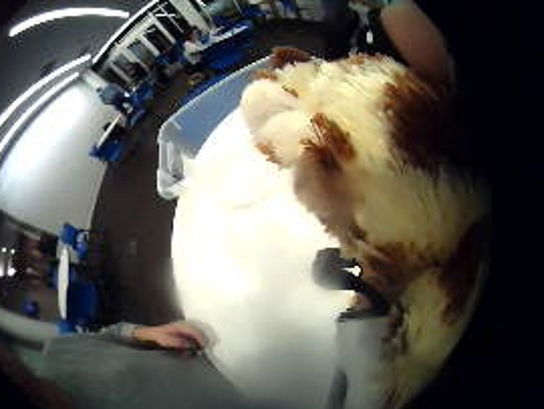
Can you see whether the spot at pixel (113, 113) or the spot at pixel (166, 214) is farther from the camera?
spot at pixel (113, 113)
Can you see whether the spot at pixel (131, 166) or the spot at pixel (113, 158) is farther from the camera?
spot at pixel (131, 166)
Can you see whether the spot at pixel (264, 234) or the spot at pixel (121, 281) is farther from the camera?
spot at pixel (121, 281)
